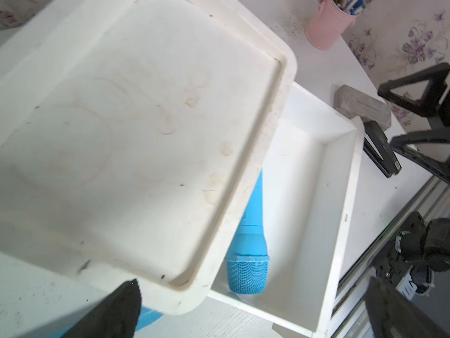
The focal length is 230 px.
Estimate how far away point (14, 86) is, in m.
0.158
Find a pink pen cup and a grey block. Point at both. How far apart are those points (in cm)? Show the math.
Pink pen cup: at (327, 24), depth: about 60.1 cm
Grey block: at (353, 103), depth: about 60.6 cm
Difference across the image: about 19.9 cm
Depth difference = 60.6 - 60.1 = 0.5 cm
Distance = sqrt(difference across the image^2 + depth difference^2) = sqrt(19.9^2 + 0.5^2) = 19.9 cm
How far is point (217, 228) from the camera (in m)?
0.195
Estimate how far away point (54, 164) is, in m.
0.176
